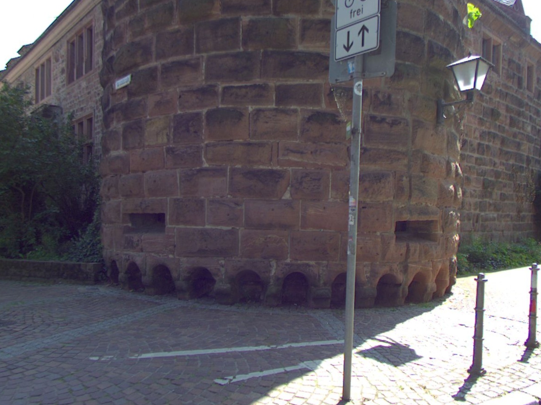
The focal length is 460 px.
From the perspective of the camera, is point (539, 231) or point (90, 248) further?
point (539, 231)

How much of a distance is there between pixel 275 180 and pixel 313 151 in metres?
0.69

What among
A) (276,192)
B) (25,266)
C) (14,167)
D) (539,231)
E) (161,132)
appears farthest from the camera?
(539,231)

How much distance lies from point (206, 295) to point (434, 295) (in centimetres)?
399

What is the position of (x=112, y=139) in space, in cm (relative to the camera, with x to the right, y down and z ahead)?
(-278, -107, 800)

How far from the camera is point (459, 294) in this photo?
857cm

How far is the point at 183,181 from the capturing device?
6.92m

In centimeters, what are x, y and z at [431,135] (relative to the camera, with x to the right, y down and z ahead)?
(254, -102, 752)

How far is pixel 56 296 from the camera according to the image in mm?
7083

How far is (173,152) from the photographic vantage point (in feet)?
23.0

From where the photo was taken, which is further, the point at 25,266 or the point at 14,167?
the point at 14,167

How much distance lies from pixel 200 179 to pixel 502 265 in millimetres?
11554

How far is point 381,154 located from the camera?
22.7 feet

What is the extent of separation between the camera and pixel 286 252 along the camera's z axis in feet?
21.8

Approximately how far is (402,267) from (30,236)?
728 centimetres

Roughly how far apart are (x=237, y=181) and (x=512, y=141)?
52.3 feet

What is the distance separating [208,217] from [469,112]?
41.6 ft

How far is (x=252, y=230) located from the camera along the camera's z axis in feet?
21.9

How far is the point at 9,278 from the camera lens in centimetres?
842

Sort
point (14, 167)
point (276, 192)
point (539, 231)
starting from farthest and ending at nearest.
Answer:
point (539, 231) → point (14, 167) → point (276, 192)

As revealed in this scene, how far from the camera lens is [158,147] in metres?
7.22

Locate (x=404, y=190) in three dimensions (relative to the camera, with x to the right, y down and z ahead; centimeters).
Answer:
(201, -17, 705)

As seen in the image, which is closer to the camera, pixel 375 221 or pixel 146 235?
pixel 375 221
